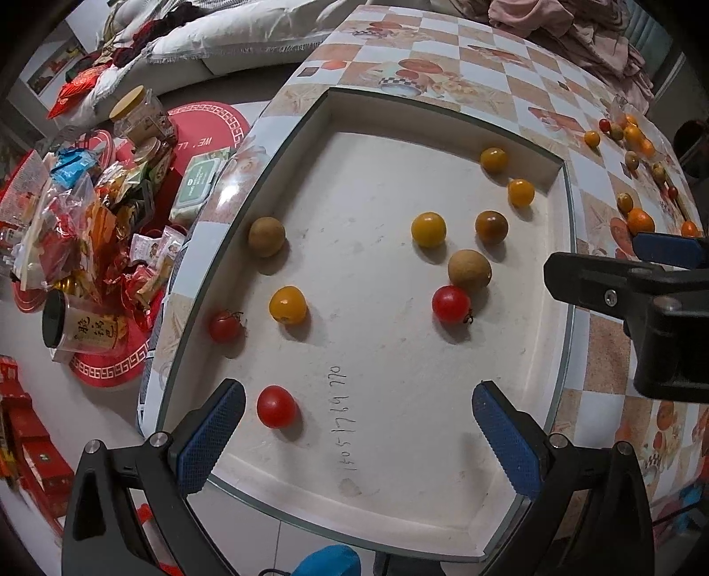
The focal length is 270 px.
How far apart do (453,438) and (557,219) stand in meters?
0.176

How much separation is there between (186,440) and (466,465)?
0.151 m

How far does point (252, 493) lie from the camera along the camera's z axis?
0.380ft

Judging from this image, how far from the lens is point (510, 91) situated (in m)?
0.219

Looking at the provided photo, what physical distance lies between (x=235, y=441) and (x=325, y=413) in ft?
0.212

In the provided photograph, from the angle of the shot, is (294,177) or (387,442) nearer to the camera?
(387,442)

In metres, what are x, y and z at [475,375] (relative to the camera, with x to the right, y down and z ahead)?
(0.071, 0.044, 0.150)

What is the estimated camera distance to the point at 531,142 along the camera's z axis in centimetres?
15.8

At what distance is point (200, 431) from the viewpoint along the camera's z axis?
0.219 ft

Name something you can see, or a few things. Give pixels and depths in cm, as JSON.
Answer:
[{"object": "brown longan", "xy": [469, 270], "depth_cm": 14.2}]

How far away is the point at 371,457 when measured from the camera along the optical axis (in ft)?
0.461

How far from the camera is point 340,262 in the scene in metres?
0.171

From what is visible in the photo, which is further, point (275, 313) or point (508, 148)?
point (508, 148)

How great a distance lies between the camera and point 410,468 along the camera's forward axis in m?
0.138

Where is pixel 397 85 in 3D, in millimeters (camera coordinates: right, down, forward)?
(43, -230, 221)

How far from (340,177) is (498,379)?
0.580ft

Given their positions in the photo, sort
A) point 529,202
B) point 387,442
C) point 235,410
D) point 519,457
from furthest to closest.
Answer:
1. point 529,202
2. point 387,442
3. point 235,410
4. point 519,457

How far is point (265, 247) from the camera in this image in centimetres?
16.0
